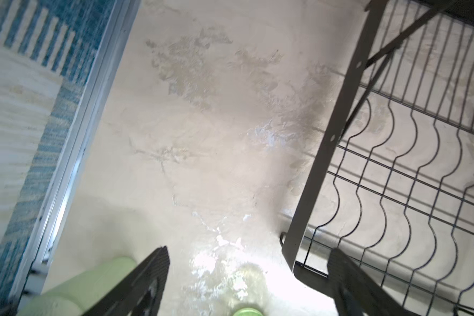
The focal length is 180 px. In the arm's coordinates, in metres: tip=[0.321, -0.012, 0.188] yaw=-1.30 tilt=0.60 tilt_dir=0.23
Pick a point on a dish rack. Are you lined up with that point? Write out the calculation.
Dish rack: at (406, 196)
Spot straight below the gripper: (242, 208)
Offset right in the image ≈ 0.237 m
Offset up in the image ≈ 0.015 m
Image right, in the arm's axes = (cos(yaw), sin(yaw)) = (cos(-1.30), sin(-1.30)) = (0.267, -0.964)
Image up, in the arm's axes = (-sin(yaw), cos(yaw)) = (0.964, 0.267)
Move = offset right * image right + offset up * image up = 0.237 * (0.267, -0.964) + 0.015 * (0.964, 0.267) = (0.078, -0.224) m
Goal = tip + move = (0.321, -0.012) + (0.078, -0.224) = (0.399, -0.236) m
Length of the move = sqrt(0.078^2 + (-0.224)^2) = 0.237 m
Lined up (within 0.02 m)? 0.237 >= 0.02, so no
